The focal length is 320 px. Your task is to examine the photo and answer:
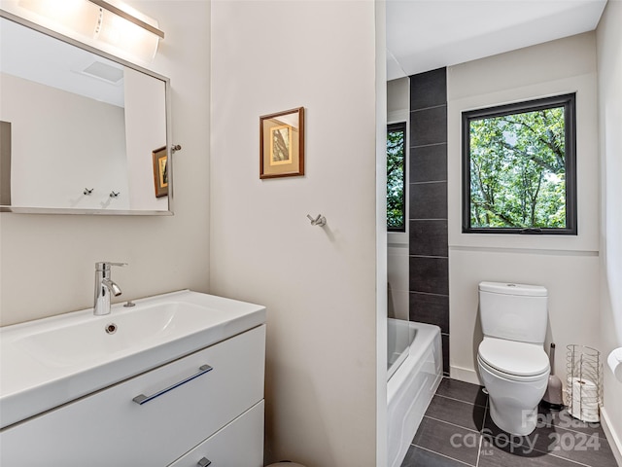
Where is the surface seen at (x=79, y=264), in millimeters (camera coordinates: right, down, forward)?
(-842, 111, 1173)

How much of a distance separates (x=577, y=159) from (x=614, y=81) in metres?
0.58

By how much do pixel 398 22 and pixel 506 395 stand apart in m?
2.31

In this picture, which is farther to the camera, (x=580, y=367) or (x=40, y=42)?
(x=580, y=367)

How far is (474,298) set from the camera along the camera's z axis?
2.48 metres

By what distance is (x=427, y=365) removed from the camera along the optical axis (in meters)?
2.14

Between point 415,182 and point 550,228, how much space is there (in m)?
1.00

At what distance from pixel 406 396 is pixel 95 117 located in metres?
1.90

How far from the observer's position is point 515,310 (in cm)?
221

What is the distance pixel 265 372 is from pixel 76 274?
0.86 m

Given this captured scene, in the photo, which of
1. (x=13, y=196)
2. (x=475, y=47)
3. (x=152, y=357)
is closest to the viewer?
(x=152, y=357)

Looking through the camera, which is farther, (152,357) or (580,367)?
(580,367)

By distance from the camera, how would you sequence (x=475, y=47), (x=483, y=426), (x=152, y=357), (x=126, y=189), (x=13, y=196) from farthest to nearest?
(x=475, y=47), (x=483, y=426), (x=126, y=189), (x=13, y=196), (x=152, y=357)

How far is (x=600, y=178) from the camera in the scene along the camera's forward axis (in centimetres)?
202

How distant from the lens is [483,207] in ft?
8.33

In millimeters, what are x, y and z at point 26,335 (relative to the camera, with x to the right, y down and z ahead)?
(-831, 297, 944)

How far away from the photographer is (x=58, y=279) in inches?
44.2

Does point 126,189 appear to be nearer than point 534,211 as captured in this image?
Yes

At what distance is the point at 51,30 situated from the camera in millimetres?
1092

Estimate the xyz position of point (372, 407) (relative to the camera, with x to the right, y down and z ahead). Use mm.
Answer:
(227, 638, 1188)

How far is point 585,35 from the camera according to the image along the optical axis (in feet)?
6.95

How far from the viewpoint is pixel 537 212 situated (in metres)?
2.36

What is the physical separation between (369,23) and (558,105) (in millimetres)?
1888
